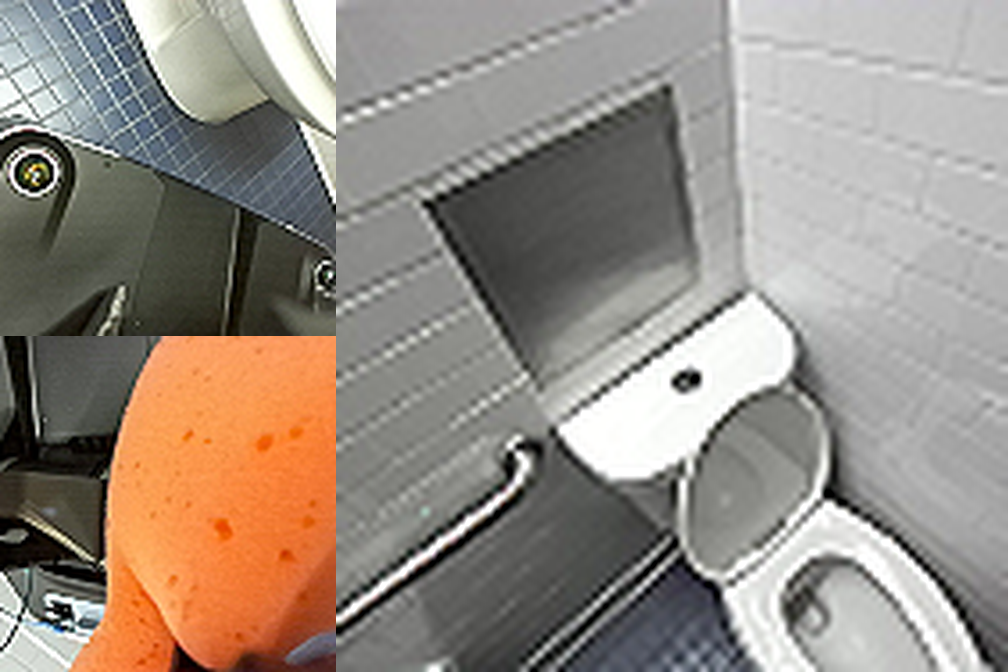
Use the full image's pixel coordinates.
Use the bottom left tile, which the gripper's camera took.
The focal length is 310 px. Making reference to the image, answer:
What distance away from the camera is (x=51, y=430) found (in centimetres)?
41.7

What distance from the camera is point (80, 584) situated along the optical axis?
0.416m

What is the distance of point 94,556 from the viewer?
0.270m

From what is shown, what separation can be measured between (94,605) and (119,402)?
0.289 metres

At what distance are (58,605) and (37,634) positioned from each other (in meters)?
0.689

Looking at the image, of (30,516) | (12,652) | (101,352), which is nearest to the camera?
(30,516)

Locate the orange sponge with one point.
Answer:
(273,488)

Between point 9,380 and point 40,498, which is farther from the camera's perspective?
point 9,380

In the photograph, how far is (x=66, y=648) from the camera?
3.431ft

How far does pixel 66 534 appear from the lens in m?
0.249

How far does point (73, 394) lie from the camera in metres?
0.389

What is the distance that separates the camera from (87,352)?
1.206 feet

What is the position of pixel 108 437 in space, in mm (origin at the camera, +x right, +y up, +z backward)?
(-74, 83, -389)

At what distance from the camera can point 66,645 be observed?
3.427ft

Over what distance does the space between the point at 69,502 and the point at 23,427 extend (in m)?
0.217

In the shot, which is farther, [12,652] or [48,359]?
[12,652]

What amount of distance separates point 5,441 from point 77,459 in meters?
0.097

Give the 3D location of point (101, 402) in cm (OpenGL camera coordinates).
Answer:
(-8.1, 12.4, -37.7)
